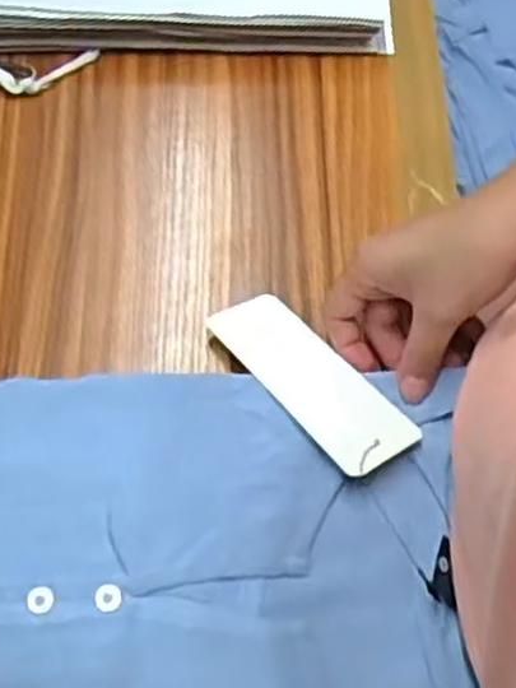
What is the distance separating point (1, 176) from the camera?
0.534 metres

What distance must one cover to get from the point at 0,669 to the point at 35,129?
0.993ft

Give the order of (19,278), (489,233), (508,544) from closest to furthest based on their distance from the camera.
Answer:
(508,544) → (489,233) → (19,278)

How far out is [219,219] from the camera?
0.523m

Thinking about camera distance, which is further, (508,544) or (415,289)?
(415,289)

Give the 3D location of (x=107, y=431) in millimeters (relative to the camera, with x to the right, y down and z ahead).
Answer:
(-70, 40, 435)

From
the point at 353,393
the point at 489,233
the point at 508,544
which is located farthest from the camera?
the point at 353,393

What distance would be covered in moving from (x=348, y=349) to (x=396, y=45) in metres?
0.234

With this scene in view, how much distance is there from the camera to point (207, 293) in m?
0.505

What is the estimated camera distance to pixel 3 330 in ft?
1.629

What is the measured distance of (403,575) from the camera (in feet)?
1.380

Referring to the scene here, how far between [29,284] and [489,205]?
254mm

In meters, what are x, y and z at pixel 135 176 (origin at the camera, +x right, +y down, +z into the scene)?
(-0.072, -0.100, 0.532)

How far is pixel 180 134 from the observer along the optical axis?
54.5cm

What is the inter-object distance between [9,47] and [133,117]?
8.9cm

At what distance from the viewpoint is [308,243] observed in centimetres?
51.7

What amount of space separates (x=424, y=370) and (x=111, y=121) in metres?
0.251

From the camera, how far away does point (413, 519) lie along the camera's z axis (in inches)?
16.87

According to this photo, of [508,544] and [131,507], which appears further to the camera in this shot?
[131,507]

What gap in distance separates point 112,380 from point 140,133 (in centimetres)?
17.8

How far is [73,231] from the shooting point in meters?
0.517

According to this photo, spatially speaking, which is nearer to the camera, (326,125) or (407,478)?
(407,478)

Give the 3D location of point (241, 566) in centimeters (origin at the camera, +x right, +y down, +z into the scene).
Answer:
(-0.7, 9.8, 41.9)
